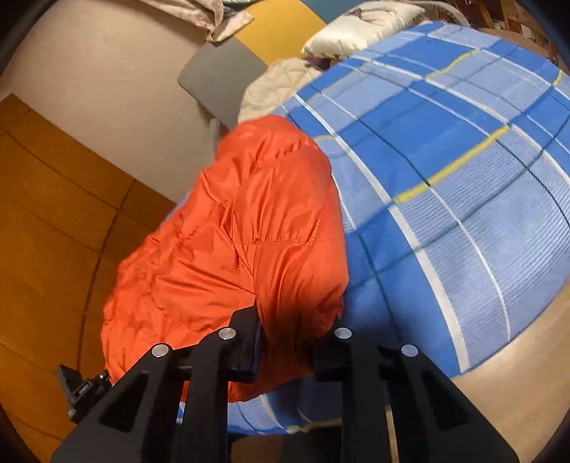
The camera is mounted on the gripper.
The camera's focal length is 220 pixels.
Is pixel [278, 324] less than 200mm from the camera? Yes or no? Yes
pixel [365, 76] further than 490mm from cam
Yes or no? No
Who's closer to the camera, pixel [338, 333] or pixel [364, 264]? pixel [338, 333]
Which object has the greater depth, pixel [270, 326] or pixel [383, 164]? pixel [383, 164]
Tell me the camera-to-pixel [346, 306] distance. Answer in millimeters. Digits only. 161
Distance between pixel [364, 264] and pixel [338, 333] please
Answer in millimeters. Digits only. 103
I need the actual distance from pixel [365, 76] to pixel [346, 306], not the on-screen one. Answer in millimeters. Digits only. 390
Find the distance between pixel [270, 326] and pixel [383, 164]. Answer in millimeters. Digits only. 193
